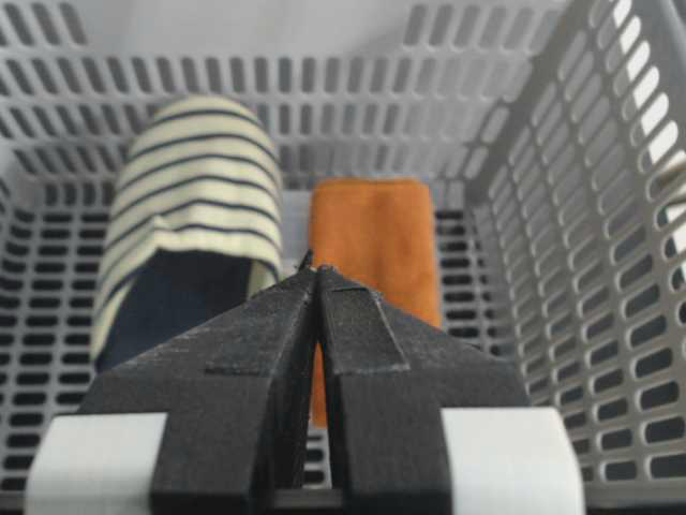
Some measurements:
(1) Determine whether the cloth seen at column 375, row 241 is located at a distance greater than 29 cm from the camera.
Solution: yep
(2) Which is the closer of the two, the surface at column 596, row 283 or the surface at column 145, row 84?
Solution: surface at column 596, row 283
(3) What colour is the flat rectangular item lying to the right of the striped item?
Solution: It is orange.
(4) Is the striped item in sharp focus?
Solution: No, the striped item looks somewhat blurry.
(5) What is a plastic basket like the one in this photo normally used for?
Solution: It is normally used for holding, storing or carrying things.
